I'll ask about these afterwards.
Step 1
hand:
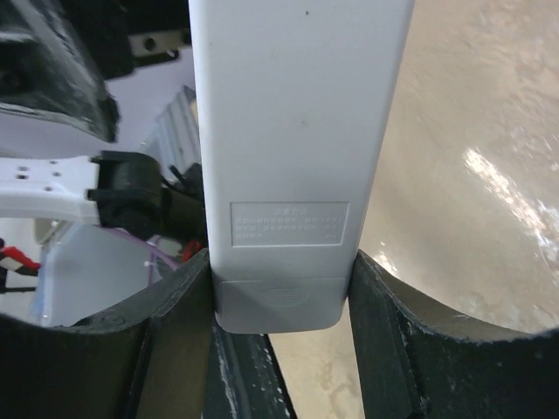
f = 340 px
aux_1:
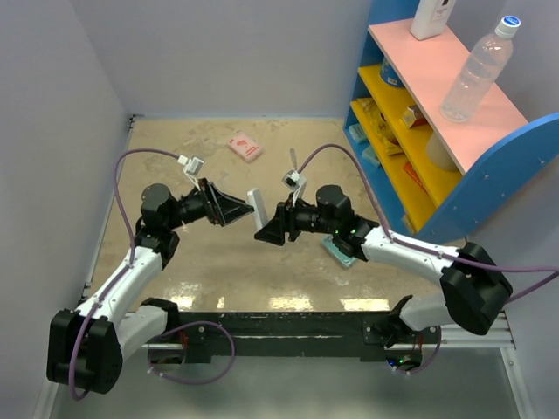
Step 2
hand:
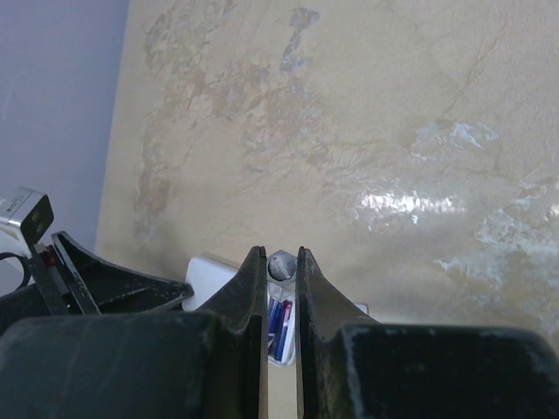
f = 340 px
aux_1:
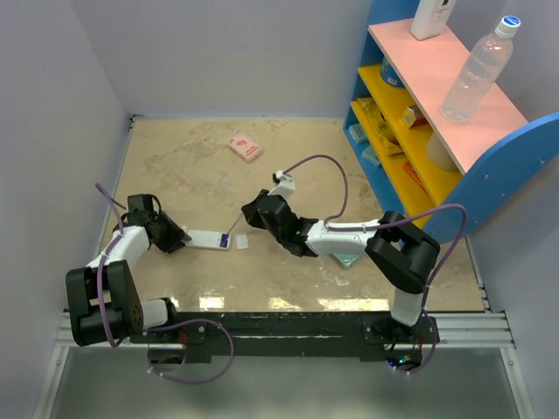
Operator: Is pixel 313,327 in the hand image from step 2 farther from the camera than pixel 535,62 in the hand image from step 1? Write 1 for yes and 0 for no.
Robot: 0
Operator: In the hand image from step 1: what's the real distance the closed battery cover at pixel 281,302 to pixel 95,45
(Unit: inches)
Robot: 5.1 in
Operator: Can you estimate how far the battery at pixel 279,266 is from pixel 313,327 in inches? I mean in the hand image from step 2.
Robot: 2.6 in
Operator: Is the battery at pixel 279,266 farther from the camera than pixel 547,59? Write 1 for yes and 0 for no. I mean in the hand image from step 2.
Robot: 0
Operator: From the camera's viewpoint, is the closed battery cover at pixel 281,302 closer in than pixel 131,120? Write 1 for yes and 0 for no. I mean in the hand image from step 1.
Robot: 1
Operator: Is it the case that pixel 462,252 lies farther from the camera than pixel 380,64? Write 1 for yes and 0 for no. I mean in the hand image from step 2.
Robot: 0
